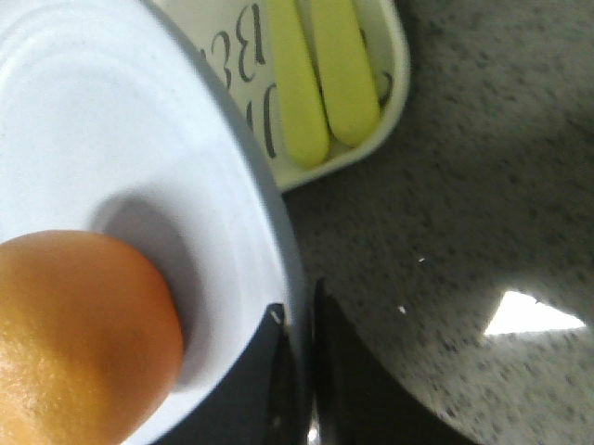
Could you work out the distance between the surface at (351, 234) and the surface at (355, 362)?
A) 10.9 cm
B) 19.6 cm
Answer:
A
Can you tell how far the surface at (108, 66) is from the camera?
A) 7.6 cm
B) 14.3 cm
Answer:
B
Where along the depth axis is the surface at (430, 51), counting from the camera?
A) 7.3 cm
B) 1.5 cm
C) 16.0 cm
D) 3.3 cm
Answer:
C
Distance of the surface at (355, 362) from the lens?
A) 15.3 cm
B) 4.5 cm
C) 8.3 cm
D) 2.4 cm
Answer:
C
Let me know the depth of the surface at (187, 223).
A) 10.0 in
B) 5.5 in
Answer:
B
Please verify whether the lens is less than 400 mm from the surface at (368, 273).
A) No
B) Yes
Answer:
B
